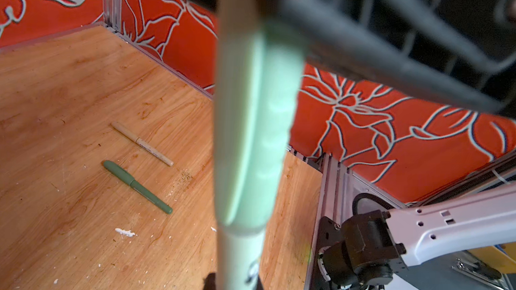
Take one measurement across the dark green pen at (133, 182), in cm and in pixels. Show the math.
Real size ~ 13.9 cm
Opposite edges: (104, 160), (171, 211)
Size in the image = sqrt((171 - 104)**2 + (211 - 160)**2) = 84 px
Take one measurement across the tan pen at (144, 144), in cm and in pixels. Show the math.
Real size ~ 14.2 cm
Opposite edges: (111, 122), (173, 164)
Size in the image = sqrt((173 - 111)**2 + (164 - 122)**2) = 75 px
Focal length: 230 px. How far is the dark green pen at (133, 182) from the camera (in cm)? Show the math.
Depth = focal length * real size / size in the image = 230 * 13.9 / 84 = 38.1 cm
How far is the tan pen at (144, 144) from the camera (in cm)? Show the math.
Depth = focal length * real size / size in the image = 230 * 14.2 / 75 = 43.5 cm
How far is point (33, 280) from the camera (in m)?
0.273
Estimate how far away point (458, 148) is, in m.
0.517
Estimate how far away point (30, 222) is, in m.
0.305
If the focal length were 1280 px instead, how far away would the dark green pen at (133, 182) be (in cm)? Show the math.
Depth = focal length * real size / size in the image = 1280 * 13.9 / 84 = 211.8 cm
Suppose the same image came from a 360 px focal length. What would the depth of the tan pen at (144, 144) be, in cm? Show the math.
Depth = focal length * real size / size in the image = 360 * 14.2 / 75 = 68.2 cm
